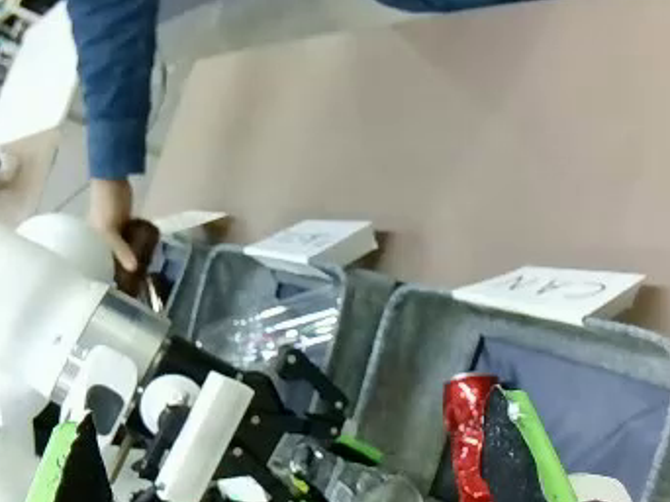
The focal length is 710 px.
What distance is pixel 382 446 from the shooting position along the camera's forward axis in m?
0.683

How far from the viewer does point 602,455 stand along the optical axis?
0.519 metres

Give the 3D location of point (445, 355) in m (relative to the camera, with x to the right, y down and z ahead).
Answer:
(0.104, 0.097, 0.656)

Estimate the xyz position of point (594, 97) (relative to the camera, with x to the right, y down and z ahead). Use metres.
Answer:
(0.263, -0.153, 0.676)

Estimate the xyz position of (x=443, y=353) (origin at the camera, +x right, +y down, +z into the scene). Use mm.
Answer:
(103, 95, 659)

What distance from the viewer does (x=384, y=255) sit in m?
0.848

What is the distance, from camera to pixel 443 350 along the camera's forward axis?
0.659m

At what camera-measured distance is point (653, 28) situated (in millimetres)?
637

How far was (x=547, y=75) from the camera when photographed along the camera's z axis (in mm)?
732

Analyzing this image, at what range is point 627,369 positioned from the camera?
0.519m

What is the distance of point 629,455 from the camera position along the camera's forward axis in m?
0.501

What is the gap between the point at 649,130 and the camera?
615mm

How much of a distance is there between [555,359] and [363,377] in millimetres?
203
